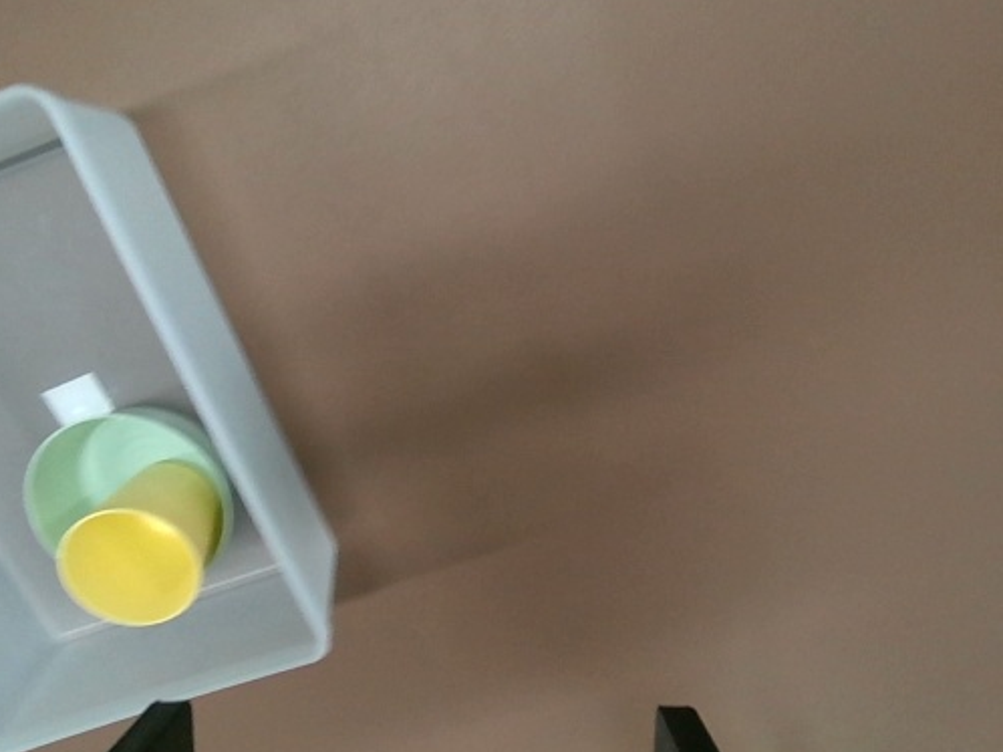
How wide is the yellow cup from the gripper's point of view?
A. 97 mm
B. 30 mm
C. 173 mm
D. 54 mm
A.
